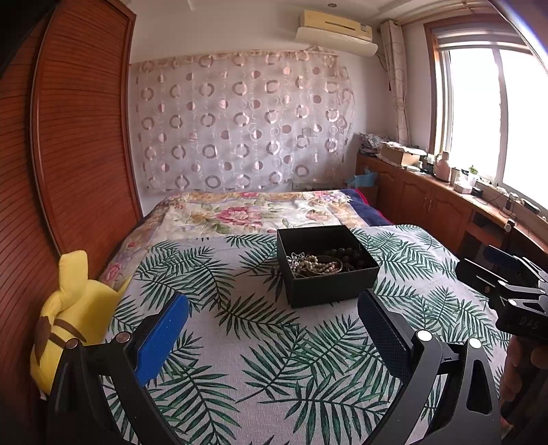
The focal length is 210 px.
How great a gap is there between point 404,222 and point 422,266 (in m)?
1.455

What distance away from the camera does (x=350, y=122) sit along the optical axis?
1.939 m

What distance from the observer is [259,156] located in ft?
6.652

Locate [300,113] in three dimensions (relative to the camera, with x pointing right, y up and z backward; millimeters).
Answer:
(265, 1194, -1859)

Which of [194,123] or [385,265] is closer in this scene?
[385,265]

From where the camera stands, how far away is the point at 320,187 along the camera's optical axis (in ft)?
7.273

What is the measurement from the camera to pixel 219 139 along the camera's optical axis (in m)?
1.877

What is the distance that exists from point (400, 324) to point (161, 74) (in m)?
2.402

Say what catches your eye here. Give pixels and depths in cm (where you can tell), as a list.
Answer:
- wooden wardrobe (75, 137)
- yellow plush toy (74, 318)
- black open box (337, 286): 26.5 cm
- wooden counter (445, 192): 106.5 cm
- leaf-print bedcover (240, 342): 22.8 cm
- floral quilt (247, 212): 125.1 cm

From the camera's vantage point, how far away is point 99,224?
747mm

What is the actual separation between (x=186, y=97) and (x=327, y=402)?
2261 mm

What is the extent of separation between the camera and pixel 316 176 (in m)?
2.180

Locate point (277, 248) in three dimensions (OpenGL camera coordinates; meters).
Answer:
(0.007, -0.026, -0.356)

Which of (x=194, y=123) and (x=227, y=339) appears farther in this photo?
(x=194, y=123)

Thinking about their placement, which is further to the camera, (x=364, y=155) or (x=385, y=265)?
(x=364, y=155)

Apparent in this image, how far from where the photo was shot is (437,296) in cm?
26.7

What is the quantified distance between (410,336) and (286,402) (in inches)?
6.55

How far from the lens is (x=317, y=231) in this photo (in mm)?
362
